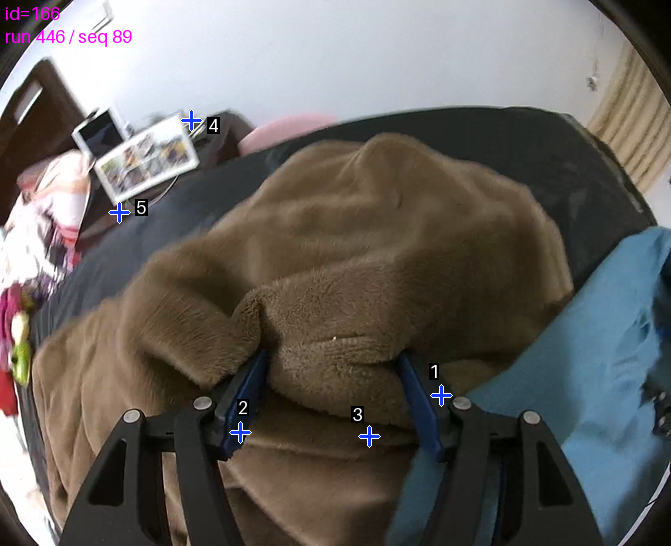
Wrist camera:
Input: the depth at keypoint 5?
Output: 0.475 m
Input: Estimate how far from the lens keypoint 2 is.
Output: 0.070 m
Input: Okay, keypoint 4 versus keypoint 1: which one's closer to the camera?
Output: keypoint 1
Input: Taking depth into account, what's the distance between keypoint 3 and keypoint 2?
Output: 0.052 m
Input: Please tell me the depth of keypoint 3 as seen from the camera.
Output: 0.093 m
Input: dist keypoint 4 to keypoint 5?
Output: 0.331 m
